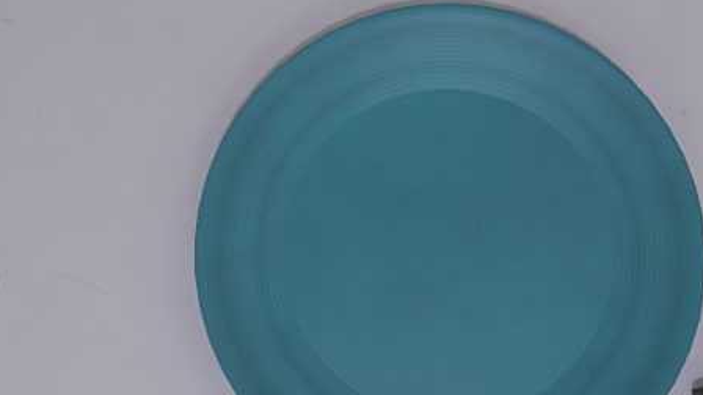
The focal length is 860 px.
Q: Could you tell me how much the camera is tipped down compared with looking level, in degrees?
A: 80°
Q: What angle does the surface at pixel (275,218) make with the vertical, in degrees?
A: 72°
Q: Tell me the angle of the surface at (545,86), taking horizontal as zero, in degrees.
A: 19°
